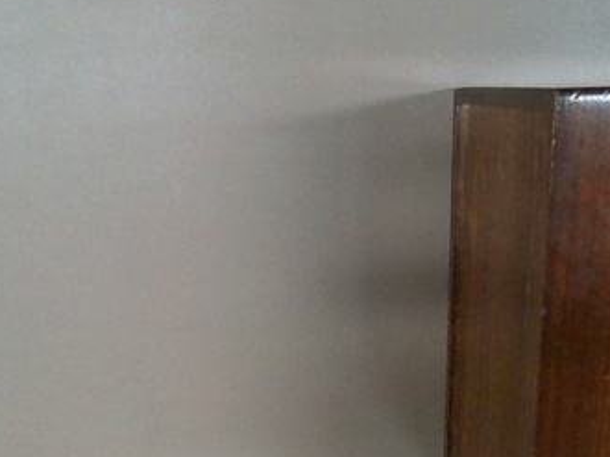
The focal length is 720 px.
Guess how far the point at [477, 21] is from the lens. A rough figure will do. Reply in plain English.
That's 56 cm.
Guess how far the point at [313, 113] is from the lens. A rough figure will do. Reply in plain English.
That's 56 cm.
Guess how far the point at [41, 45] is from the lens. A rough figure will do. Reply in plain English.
That's 55 cm.
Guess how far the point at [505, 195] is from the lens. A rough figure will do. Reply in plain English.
That's 44 cm.
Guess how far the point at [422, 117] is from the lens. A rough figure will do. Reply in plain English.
That's 57 cm.
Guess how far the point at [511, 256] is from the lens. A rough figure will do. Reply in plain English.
That's 43 cm.
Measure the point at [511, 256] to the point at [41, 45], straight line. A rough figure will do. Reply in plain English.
About 38 cm apart.
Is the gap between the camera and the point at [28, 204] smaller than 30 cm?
no
